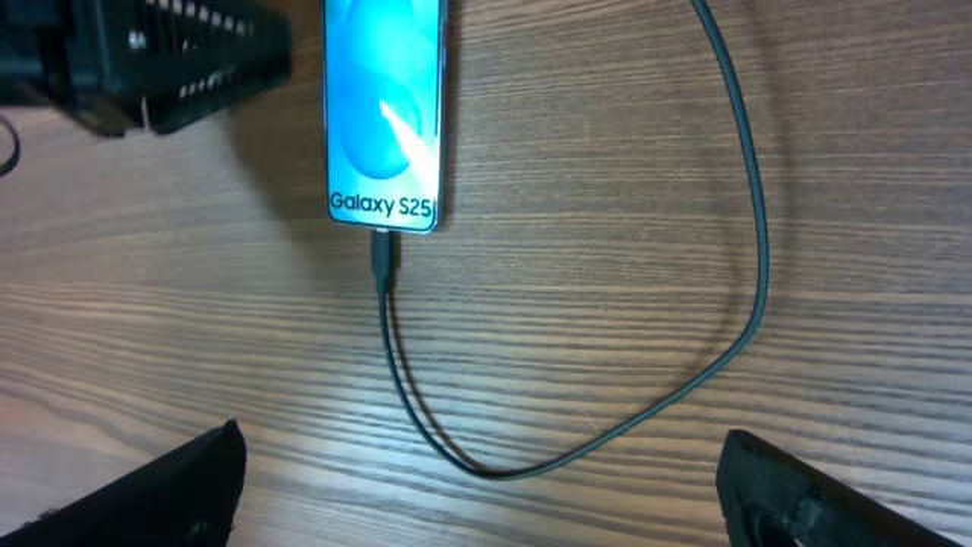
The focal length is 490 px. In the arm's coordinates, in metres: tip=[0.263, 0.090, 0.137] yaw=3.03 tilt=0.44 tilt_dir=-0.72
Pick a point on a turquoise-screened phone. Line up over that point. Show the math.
Turquoise-screened phone: at (385, 107)
Spot straight below the gripper: (596, 292)
Offset right in the picture ≈ -0.106 m
Offset up in the picture ≈ 0.088 m
Picture right, in the arm's axes = (cos(yaw), sin(yaw)) = (cos(3.03), sin(3.03)) = (-0.994, 0.111)
Picture up, in the arm's axes = (-sin(yaw), cos(yaw)) = (-0.111, -0.994)
Move = offset right · picture right + offset up · picture up = -0.106 · (-0.994, 0.111) + 0.088 · (-0.111, -0.994) = (0.096, -0.099) m
Goal = tip + move = (0.263, 0.090) + (0.096, -0.099) = (0.359, -0.009) m
Length of the move = √(0.096² + (-0.099)²) = 0.138 m
Already lined up (within 0.02 m)? 0.138 ≥ 0.02, so no
